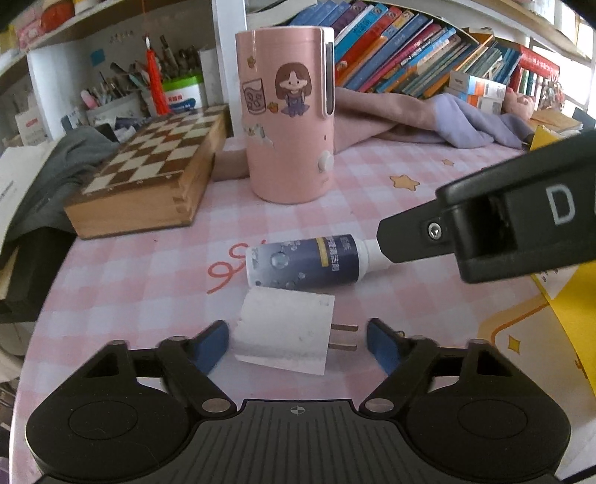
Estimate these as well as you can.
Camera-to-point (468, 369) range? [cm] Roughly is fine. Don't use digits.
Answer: seven centimetres
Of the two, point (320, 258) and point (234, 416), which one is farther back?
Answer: point (320, 258)
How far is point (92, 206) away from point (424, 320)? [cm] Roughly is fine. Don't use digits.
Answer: thirty-one centimetres
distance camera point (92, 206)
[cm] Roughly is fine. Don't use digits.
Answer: twenty-two centimetres
